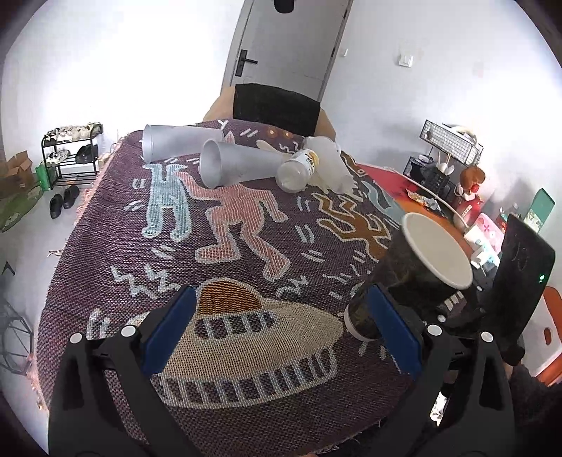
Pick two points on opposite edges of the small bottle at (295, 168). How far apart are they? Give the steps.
True size ~ 5.7 cm
Edge pixels: (284, 162), (310, 177)
Apparent size = sqrt((310 - 284)**2 + (177 - 162)**2) = 30 px
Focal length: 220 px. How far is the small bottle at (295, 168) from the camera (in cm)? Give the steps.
Distance = focal length * true size / apparent size = 220 * 5.7 / 30 = 41.8 cm
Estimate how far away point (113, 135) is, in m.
1.296
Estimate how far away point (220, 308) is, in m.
0.201
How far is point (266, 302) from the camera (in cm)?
21.8
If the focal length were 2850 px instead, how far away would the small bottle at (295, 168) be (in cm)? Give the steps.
Distance = focal length * true size / apparent size = 2850 * 5.7 / 30 = 541.5 cm
